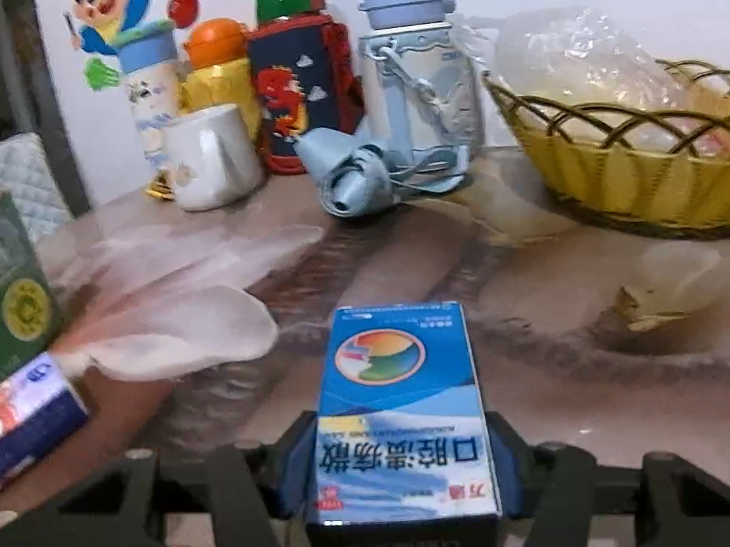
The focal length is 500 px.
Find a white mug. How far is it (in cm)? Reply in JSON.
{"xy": [215, 166], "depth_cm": 38.5}
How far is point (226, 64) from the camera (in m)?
0.46
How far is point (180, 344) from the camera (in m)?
0.25
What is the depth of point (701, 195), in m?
0.24
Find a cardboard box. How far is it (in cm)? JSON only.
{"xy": [404, 475], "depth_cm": 11.0}
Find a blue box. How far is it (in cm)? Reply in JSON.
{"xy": [26, 415], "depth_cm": 17.1}
